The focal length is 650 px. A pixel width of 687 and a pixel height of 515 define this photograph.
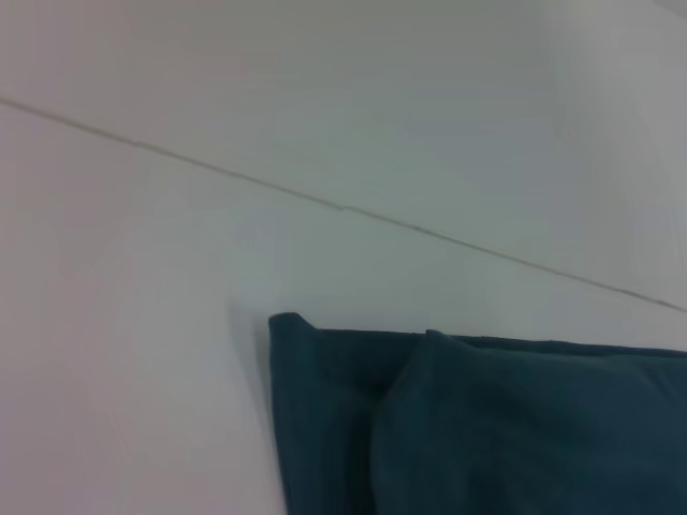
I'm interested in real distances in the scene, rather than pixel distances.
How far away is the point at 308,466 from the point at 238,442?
26 millimetres

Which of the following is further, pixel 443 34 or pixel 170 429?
pixel 443 34

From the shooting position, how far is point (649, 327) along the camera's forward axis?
1.256ft

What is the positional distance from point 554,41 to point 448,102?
22.6 cm

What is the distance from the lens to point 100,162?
10.78 inches

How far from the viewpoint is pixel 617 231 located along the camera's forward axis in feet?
1.437

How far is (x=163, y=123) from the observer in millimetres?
306

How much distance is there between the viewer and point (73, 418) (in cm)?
20.5

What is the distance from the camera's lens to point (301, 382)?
9.86 inches

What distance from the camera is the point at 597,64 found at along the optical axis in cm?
61.8

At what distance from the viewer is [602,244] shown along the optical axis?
419 mm

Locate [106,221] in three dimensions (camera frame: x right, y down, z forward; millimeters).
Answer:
(-90, -16, 257)

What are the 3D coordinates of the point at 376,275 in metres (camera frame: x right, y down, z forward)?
(0.019, 0.006, 0.309)

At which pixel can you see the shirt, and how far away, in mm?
[483, 430], 272 mm

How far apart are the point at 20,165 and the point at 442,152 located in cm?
23.9

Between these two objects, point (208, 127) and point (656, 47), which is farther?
point (656, 47)

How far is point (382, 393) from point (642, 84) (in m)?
0.521

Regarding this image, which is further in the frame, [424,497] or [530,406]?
[530,406]
